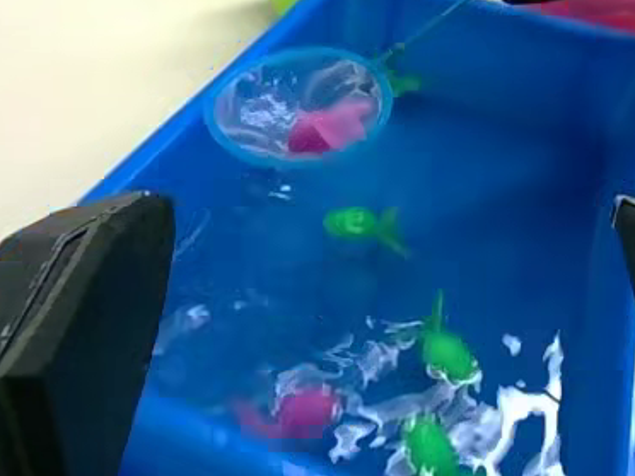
### how much further back is the spot at column 386, row 461 compared to the spot at column 16, row 352
0.173 meters.

### Need depth of the spot at column 149, row 282 from the camera.
0.092 meters.

### What is the distance between the camera and the spot at column 374, row 340?
0.270 meters.

### Quick one: depth of the spot at column 369, row 439?
0.240 meters.

### Which of the two, the spot at column 9, row 304 or the spot at column 354, row 255, is further from the camera?
The spot at column 354, row 255.

